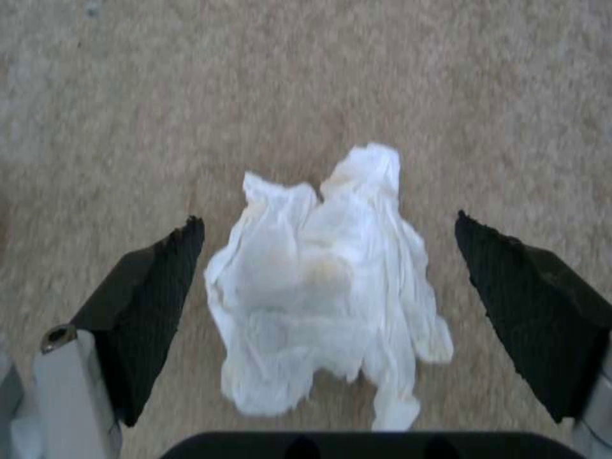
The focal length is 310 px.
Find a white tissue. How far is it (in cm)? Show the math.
Pixel: (325, 281)
Edge pixels: (217, 327), (427, 277)
Apparent size = √((427 - 217)² + (327 - 277)²) = 216 px
Actual size ≈ 10.2 cm
Distance = focal length × actual size / apparent size = 310 × 10.2 / 216 = 14.6 cm
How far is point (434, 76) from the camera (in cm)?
19.2
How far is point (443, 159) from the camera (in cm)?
18.0
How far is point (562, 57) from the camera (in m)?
0.202
